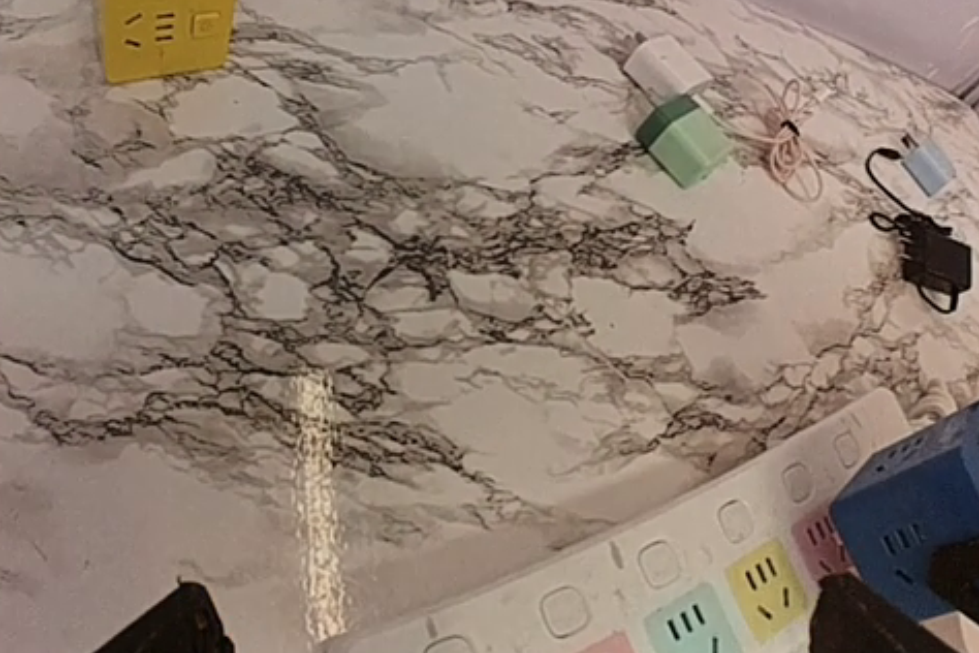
Once the photo is flipped top to bottom, which side of the frame holds the blue cube plug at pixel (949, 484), left or right?

right

Would a gripper entering from the right border of the photo reach the blue cube plug sooner than one entering from the left border?

yes

If someone viewed this photo upside down, would the white power strip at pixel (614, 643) look higher than the blue cube plug to them?

yes

